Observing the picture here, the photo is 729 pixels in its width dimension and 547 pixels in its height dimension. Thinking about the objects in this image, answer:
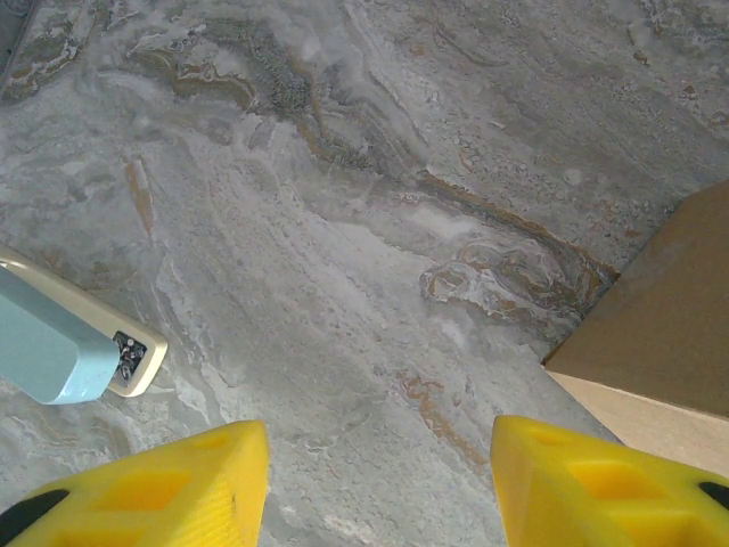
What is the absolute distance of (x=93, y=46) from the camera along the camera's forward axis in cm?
28.7

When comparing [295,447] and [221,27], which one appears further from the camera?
[221,27]

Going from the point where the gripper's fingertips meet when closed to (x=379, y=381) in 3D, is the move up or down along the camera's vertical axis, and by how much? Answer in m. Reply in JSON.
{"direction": "down", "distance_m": 0.028}

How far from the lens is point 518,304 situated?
0.259 m

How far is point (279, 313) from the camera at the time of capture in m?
0.268

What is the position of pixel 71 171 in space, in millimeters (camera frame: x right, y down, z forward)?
(-191, -66, 283)

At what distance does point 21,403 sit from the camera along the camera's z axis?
0.901ft

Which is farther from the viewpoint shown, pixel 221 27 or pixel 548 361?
pixel 221 27

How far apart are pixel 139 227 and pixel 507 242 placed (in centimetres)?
22.5

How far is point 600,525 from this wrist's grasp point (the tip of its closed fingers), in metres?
0.048

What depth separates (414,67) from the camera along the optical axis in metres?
0.272

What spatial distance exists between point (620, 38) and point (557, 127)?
0.067 meters

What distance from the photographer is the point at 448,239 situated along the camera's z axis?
10.41 inches

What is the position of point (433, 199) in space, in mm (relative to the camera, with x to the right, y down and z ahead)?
(38, -44, 266)

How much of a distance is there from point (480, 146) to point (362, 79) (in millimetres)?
83

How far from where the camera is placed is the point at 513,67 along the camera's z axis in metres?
0.269

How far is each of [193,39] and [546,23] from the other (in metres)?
0.221

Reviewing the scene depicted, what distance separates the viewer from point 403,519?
25.6 centimetres

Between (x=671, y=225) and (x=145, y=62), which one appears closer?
(x=671, y=225)

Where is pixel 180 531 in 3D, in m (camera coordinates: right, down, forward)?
(-0.024, 0.032, 0.056)

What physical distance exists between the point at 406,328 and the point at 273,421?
0.095 metres

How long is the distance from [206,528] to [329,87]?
261 millimetres

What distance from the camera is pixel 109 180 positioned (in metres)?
0.280

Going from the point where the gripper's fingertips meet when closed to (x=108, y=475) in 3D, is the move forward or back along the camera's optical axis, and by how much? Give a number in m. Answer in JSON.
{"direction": "back", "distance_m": 0.025}

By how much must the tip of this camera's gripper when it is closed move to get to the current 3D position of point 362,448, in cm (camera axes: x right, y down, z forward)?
(-0.6, 6.6, 16.7)
